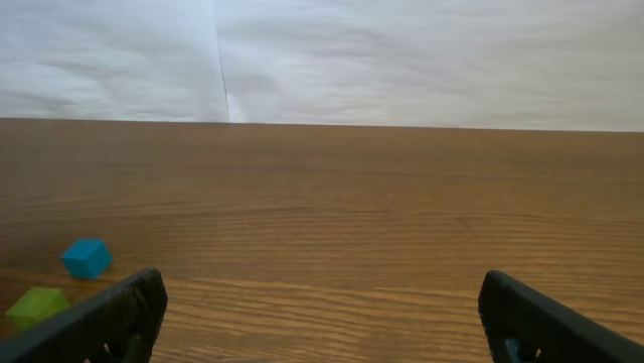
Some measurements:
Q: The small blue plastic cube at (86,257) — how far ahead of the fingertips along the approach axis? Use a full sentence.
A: The small blue plastic cube at (86,257) lies ahead of the gripper tips, along the gripper axis, by 164 millimetres.
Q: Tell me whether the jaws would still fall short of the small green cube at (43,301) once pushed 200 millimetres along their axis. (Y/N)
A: N
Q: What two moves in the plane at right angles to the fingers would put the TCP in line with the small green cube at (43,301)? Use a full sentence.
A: In the plane at right angles to the fingers, the tool must move to align with the small green cube at (43,301) by 226 millimetres left and 135 millimetres down.
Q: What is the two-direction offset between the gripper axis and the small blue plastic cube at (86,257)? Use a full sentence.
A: It's 227 millimetres left and 135 millimetres down in the gripper's frame.
